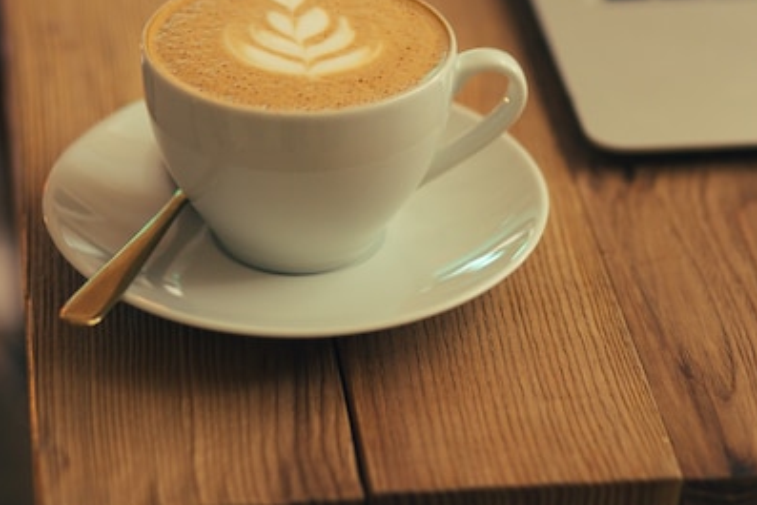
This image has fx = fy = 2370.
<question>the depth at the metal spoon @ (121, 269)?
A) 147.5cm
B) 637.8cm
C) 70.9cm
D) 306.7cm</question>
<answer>C</answer>
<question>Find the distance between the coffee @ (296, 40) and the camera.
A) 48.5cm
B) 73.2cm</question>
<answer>B</answer>
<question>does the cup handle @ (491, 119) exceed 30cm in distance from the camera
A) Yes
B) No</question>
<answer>A</answer>
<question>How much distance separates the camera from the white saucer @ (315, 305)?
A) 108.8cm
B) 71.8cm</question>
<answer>B</answer>
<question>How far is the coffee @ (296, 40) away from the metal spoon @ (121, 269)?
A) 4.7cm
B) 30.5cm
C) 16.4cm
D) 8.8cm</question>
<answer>D</answer>
